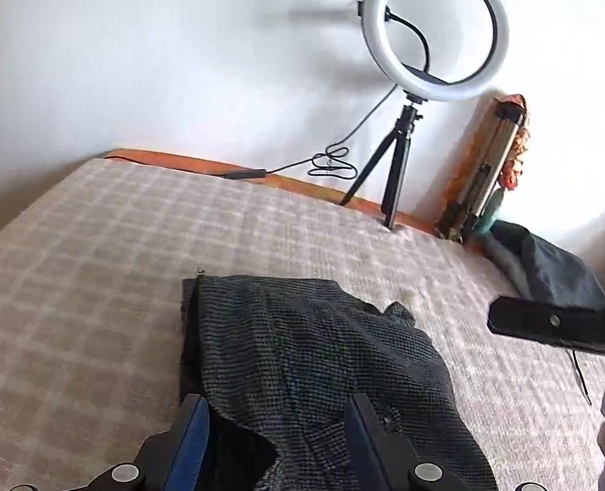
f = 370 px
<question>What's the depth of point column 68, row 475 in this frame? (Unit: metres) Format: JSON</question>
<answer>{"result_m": 0.149}</answer>
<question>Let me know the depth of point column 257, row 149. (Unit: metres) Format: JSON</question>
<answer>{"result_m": 0.657}</answer>
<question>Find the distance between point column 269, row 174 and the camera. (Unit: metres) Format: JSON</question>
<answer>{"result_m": 0.667}</answer>
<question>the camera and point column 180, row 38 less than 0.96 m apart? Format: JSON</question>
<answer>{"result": true}</answer>
